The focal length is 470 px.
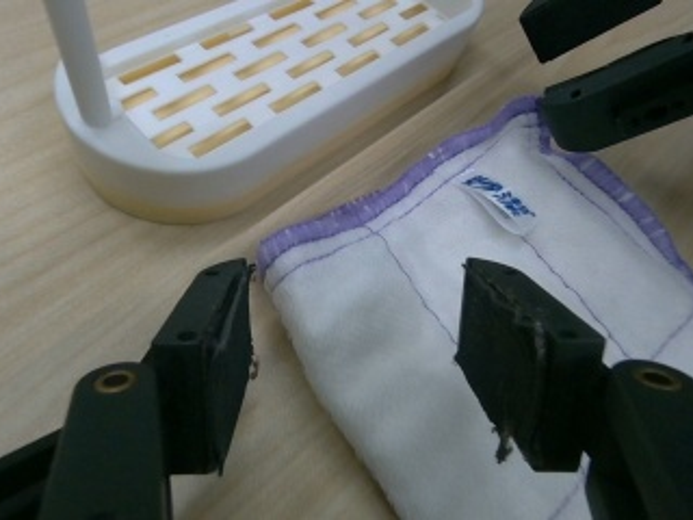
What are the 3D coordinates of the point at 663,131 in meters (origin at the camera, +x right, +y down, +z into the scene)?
(0.137, -0.056, 0.210)

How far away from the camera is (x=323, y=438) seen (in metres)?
0.12

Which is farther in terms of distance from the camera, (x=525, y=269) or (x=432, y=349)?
(x=525, y=269)

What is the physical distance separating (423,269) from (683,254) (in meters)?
0.11

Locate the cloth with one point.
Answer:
(423, 282)

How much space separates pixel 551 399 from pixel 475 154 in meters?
0.11

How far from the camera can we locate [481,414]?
0.390ft

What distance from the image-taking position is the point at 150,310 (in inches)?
4.82

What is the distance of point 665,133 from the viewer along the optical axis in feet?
0.69

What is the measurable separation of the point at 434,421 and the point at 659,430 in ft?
0.22

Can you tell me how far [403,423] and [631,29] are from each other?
0.24 metres

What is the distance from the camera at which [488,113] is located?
0.625ft

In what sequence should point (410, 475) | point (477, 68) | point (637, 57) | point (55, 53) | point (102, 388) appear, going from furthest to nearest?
point (477, 68) > point (55, 53) > point (637, 57) > point (410, 475) > point (102, 388)

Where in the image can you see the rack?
[263, 98]

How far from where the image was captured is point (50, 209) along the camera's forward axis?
13.0 cm

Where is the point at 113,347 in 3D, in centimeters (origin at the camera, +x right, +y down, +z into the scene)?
(-5.9, 2.2, 11.6)

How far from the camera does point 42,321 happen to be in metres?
0.12

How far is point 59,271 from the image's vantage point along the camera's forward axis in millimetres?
122

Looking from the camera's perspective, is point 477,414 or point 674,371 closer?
point 674,371
